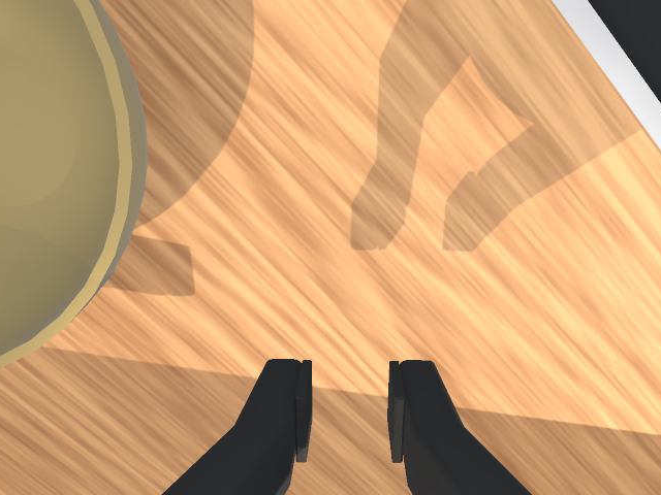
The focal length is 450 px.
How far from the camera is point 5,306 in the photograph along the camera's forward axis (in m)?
0.148

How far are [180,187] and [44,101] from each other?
0.049 m

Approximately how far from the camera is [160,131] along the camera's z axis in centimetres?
15.8

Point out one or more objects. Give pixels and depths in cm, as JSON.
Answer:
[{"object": "bowl", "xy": [22, 174], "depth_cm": 16.0}]

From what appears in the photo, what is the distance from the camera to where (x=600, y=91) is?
0.146 meters

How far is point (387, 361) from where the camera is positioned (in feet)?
0.574

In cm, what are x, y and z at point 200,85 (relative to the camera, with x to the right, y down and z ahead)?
(-4.3, -5.4, 15.3)

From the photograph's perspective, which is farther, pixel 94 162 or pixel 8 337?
pixel 94 162

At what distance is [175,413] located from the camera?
18.5cm

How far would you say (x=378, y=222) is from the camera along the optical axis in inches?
6.35

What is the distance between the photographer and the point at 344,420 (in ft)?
0.598

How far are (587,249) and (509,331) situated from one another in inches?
1.66

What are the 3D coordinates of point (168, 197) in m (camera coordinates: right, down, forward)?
(-0.057, -0.018, 0.163)

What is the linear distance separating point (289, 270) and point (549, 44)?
4.67 inches

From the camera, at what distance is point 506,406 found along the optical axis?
177 millimetres

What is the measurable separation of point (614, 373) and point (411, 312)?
0.283ft

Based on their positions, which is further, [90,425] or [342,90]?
[90,425]

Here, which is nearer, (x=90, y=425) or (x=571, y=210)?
(x=571, y=210)
